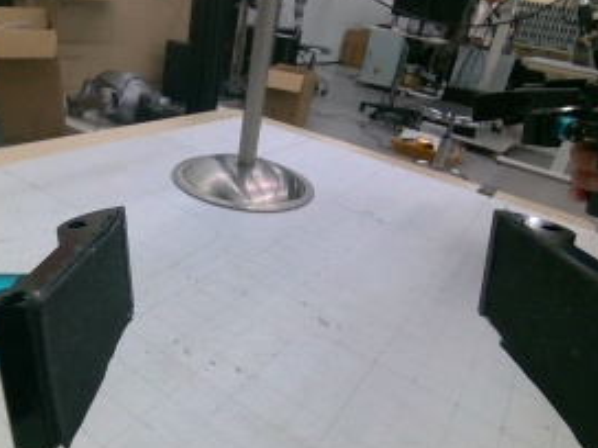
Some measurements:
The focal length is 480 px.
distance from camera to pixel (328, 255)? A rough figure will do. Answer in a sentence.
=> The camera sees pixel (328, 255) at a depth of 39 centimeters.
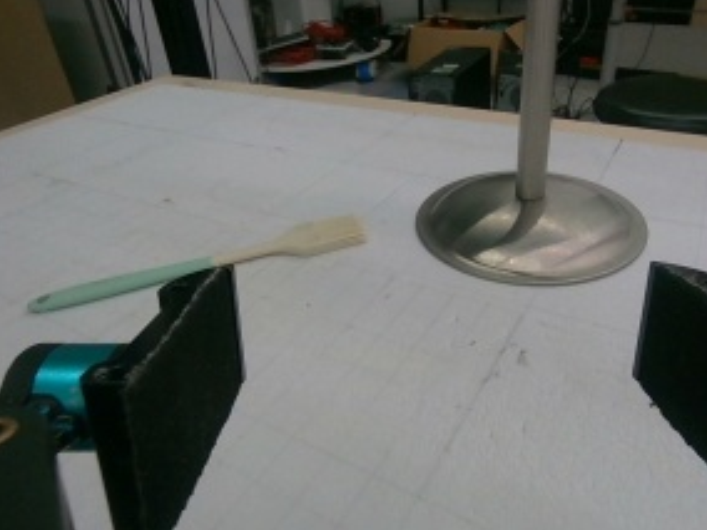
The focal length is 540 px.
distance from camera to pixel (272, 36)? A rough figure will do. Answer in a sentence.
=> The camera sees pixel (272, 36) at a depth of 327 centimeters.
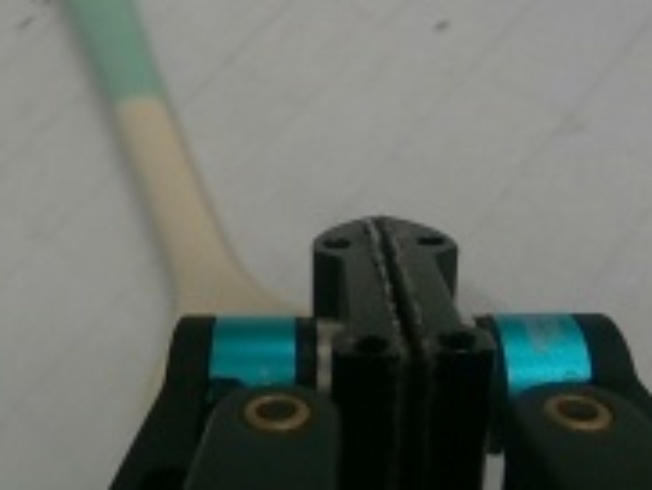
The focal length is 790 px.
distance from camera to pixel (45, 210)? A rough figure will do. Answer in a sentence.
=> The camera sees pixel (45, 210) at a depth of 14 centimeters.
